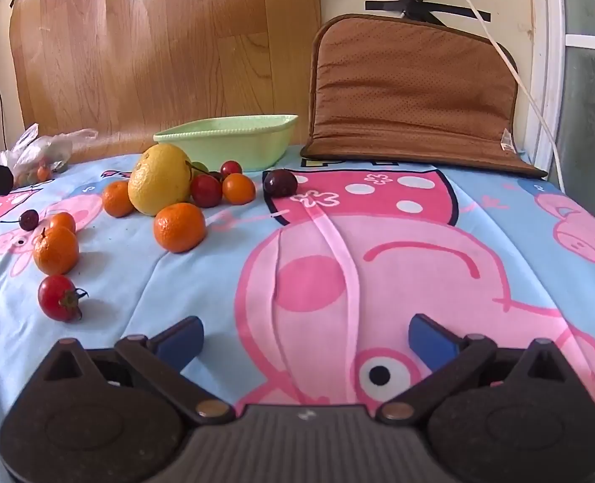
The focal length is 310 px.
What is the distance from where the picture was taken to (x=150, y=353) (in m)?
0.077

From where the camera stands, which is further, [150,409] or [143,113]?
[143,113]

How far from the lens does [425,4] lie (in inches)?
15.29

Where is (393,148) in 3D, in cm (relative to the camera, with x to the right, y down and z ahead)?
(13.8, -13.6, 42.7)

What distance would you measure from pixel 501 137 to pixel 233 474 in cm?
62.3

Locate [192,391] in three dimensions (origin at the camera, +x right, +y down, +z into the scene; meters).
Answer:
(-0.024, 0.033, 0.061)

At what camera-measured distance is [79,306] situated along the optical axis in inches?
6.57

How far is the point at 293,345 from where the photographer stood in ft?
0.479

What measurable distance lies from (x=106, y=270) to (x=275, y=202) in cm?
15.4

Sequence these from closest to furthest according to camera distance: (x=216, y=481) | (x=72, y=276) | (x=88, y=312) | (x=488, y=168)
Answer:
(x=216, y=481)
(x=88, y=312)
(x=72, y=276)
(x=488, y=168)

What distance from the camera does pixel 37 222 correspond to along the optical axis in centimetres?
27.2

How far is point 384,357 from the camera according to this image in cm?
13.6

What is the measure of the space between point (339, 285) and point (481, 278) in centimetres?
9.3

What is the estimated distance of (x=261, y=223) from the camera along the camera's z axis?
0.804 feet

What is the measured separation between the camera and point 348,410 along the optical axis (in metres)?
0.056

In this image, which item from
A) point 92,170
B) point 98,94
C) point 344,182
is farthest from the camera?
point 98,94

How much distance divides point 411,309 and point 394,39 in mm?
463

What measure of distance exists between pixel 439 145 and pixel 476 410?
0.484 meters

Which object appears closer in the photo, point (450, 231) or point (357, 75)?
point (450, 231)

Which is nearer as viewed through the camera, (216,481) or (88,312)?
(216,481)

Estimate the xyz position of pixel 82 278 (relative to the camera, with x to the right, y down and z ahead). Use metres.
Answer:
(-0.160, 0.027, 0.192)

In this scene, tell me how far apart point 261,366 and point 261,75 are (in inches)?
19.71

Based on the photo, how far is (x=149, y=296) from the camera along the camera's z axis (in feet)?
0.578
